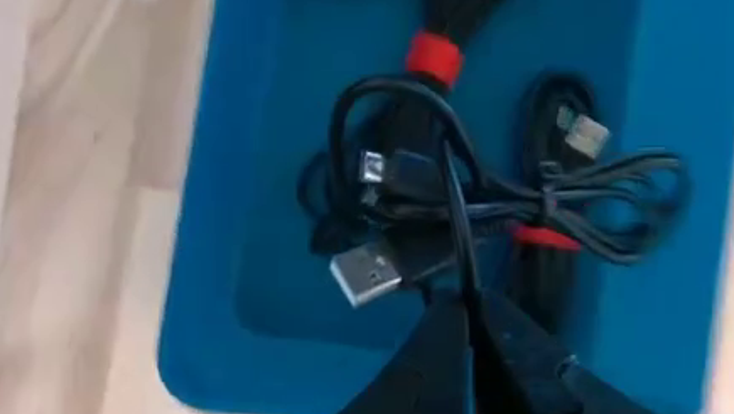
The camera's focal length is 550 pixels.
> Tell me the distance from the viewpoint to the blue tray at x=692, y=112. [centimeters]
20.6
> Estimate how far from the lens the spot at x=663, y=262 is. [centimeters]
19.9
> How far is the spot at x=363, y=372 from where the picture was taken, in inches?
8.4
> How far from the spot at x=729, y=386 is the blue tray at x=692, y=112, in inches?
5.6
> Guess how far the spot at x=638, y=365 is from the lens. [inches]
7.8
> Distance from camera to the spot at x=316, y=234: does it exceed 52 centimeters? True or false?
false
